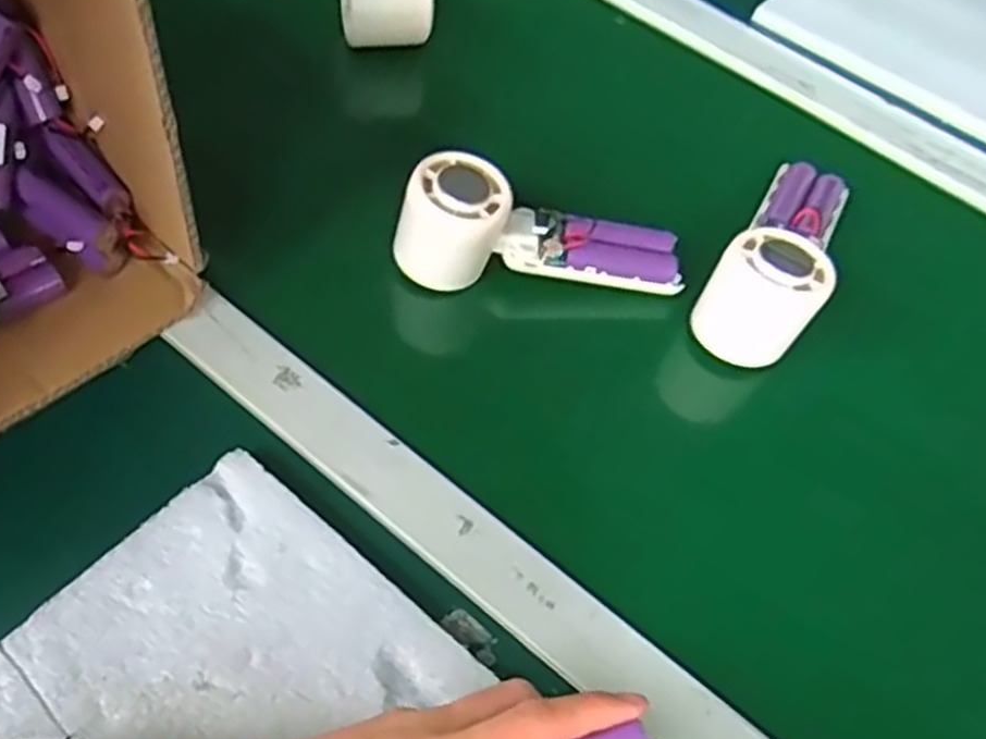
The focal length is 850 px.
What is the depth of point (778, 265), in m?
0.466
